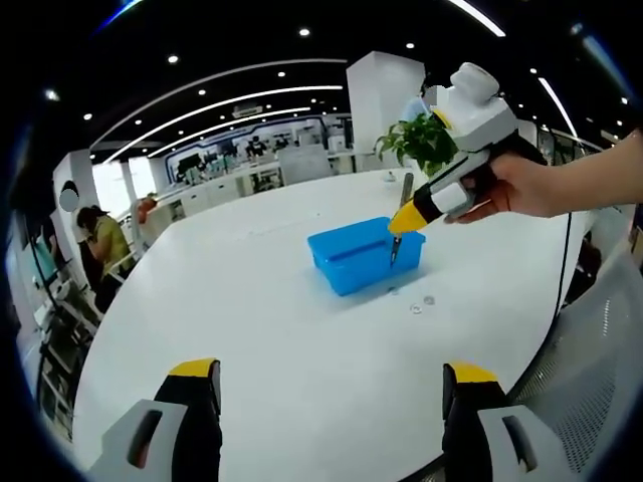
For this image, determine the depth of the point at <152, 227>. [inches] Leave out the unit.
84.0
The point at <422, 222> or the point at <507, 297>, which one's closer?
point at <422, 222>
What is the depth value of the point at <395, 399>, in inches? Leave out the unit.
6.6
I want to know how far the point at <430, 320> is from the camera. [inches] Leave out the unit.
9.6
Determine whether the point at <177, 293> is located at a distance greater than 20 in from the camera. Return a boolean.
False
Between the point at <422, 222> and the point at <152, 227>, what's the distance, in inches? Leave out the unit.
129.5
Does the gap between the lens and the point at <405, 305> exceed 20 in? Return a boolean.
False
